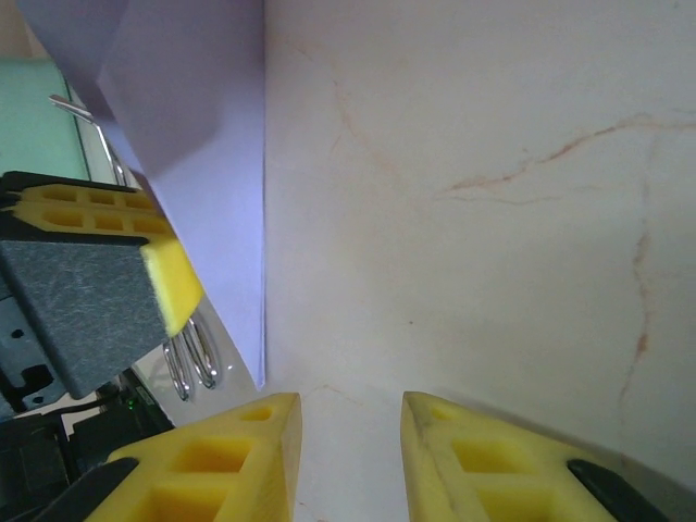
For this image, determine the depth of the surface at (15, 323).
It's 11.6 centimeters away.
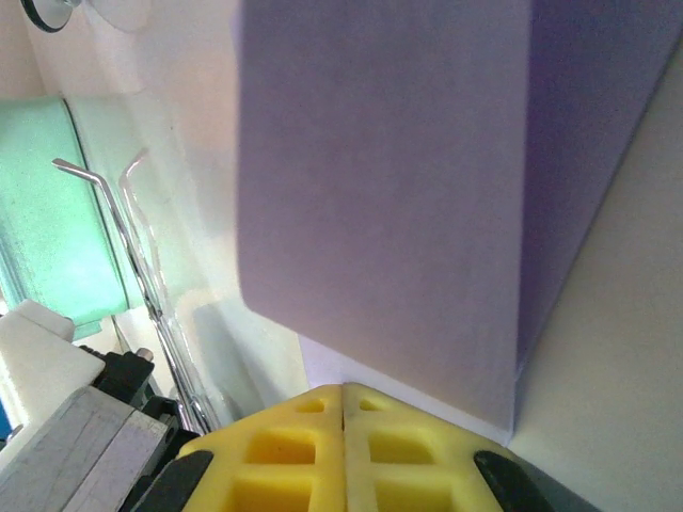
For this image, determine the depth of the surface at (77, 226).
It's 39.3 centimeters away.
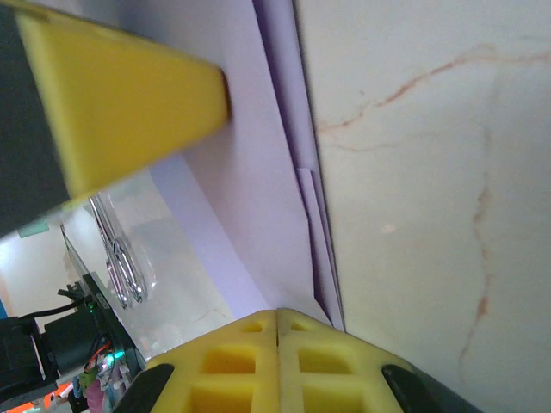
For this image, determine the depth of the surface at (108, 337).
It's 40.2 centimeters away.
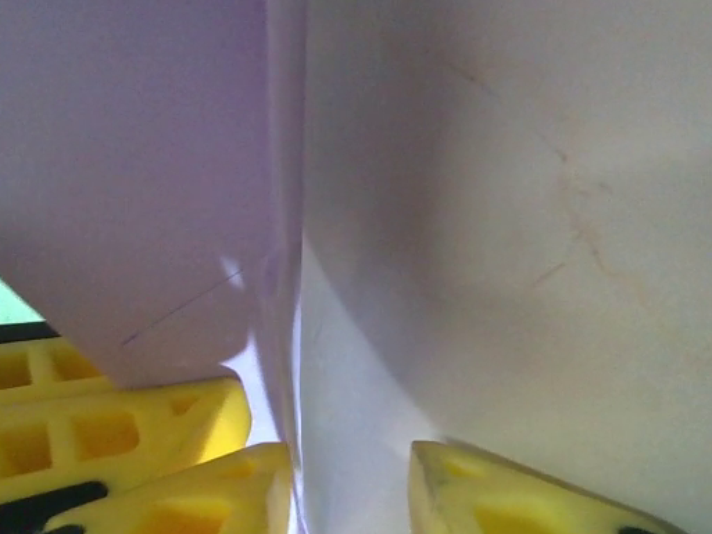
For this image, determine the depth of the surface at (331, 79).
It's 9.5 centimeters away.
